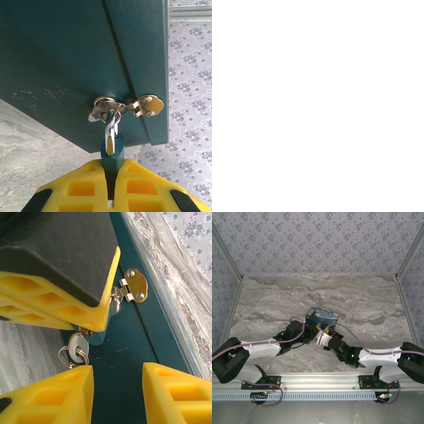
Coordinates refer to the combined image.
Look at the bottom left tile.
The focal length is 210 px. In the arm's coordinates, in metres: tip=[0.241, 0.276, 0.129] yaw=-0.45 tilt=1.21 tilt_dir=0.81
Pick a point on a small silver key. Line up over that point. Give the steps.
Small silver key: at (79, 342)
Where the gripper would land: (27, 410)
Error right in the image ~ -0.015 m (measured in the arm's xy plane; from this camera angle, the point appears right of the landing spot)
Error up in the image ~ 0.015 m
Image right, in the arm's axes = (cos(yaw), sin(yaw)) = (cos(-0.45), sin(-0.45)) = (0.900, -0.435)
Image up, in the arm's axes = (-sin(yaw), cos(yaw)) = (0.435, 0.900)
Move = error right * image right + error up * image up = -0.015 * (0.900, -0.435) + 0.015 * (0.435, 0.900) = (-0.007, 0.020) m
New position = tip + move = (0.241, 0.276) + (-0.007, 0.020) = (0.234, 0.296) m
Distance to move = sqrt((-0.007)**2 + 0.020**2) = 0.021 m
Lined up before the move (within 0.02 m)? 0.021 >= 0.02, so no
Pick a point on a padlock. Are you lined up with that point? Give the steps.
Padlock: at (99, 337)
Where the gripper would land: (27, 410)
Error right in the image ~ -0.004 m
Error up in the image ~ 0.020 m
Image right, in the arm's axes = (cos(yaw), sin(yaw)) = (cos(-0.45), sin(-0.45)) = (0.900, -0.435)
Image up, in the arm's axes = (-sin(yaw), cos(yaw)) = (0.435, 0.900)
Move = error right * image right + error up * image up = -0.004 * (0.900, -0.435) + 0.020 * (0.435, 0.900) = (0.005, 0.020) m
New position = tip + move = (0.241, 0.276) + (0.005, 0.020) = (0.246, 0.296) m
Distance to move = sqrt(0.005**2 + 0.020**2) = 0.021 m
Lined up (within 0.02 m)? 0.021 >= 0.02, so no
